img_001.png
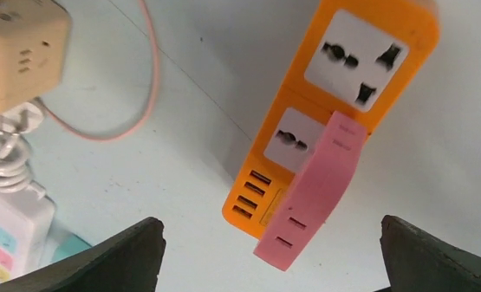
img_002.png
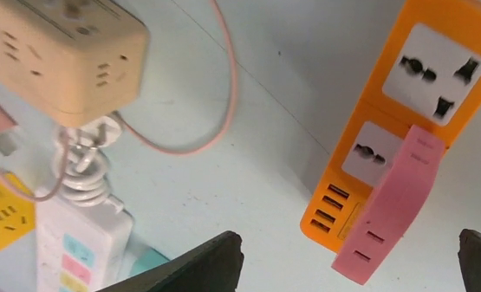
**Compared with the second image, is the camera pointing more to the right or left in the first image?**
Right.

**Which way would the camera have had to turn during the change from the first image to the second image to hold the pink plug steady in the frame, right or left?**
Right.

